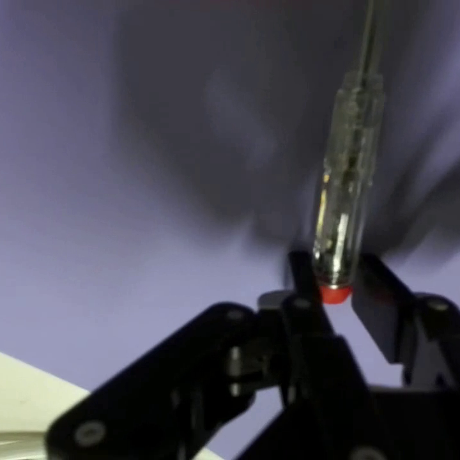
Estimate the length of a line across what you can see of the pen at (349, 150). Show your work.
True size ≈ 1.5 cm
Edges: (327, 147), (376, 155)
Size in the image = √((376 − 327)² + (155 − 147)²) = 50 px
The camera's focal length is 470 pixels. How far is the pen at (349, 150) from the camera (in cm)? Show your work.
Distance = focal length × true size / size in the image = 470 × 1.5 / 50 = 14.1 cm
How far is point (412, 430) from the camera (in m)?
0.09
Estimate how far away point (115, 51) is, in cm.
13.7
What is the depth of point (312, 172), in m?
0.16
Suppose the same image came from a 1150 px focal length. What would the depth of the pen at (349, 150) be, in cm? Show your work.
Distance = focal length × true size / size in the image = 1150 × 1.5 / 50 = 34.5 cm
